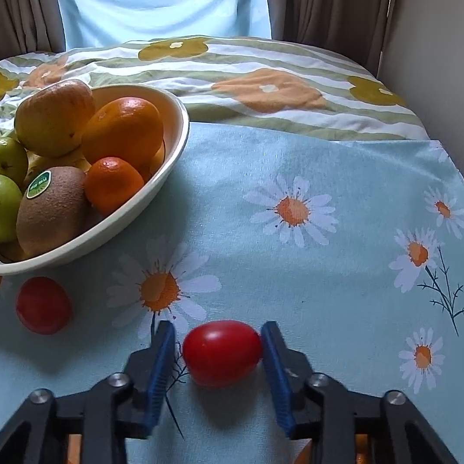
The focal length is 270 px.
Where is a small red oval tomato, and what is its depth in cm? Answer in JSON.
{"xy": [220, 351], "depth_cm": 10.4}
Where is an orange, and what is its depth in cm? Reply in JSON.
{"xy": [111, 182], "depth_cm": 13.2}
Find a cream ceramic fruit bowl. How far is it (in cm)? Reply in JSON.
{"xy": [174, 115], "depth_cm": 16.8}
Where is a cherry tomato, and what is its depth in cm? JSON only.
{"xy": [44, 306], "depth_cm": 11.6}
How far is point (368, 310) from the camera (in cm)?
13.4
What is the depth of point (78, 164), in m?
0.187
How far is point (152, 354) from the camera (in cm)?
9.4
